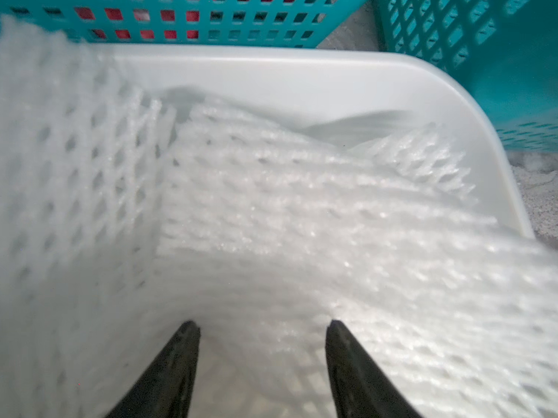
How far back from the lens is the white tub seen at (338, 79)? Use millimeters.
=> Somewhere near 108 mm.
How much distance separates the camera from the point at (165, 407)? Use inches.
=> Roughly 3 in.
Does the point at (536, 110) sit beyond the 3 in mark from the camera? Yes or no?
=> yes
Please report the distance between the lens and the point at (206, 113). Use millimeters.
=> The point at (206, 113) sits about 99 mm away.
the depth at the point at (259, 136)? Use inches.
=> It's about 4 in away.
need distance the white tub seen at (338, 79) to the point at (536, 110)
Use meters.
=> About 0.10 m.
